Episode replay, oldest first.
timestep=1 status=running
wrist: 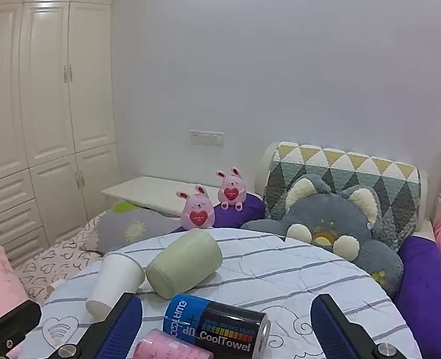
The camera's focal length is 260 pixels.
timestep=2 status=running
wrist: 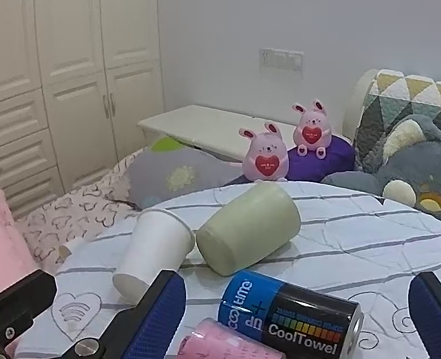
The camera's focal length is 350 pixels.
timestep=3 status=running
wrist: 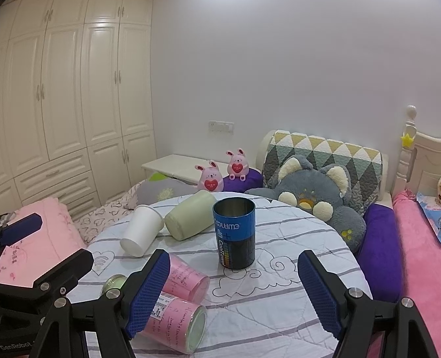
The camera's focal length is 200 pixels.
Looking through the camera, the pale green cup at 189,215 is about 390 millimeters away.
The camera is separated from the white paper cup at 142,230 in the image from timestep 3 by 354 millimeters.
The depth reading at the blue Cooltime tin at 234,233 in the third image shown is 287 millimeters.
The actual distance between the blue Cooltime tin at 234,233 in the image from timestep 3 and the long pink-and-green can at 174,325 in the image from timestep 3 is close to 157 millimeters.
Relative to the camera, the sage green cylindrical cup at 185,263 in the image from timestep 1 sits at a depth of 362 millimeters.
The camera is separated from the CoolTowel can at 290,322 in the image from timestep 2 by 248 millimeters.
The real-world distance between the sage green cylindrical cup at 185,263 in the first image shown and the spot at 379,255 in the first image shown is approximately 683 millimeters.
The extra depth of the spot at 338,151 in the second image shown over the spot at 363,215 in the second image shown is 567 millimeters.
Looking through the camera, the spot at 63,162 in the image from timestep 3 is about 1411 millimeters away.
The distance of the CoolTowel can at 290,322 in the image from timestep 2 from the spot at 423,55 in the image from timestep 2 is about 1116 millimeters.
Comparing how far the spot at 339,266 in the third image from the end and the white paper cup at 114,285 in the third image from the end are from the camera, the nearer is the white paper cup at 114,285 in the third image from the end.
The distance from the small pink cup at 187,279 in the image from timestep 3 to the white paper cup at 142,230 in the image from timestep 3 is 159 millimeters.
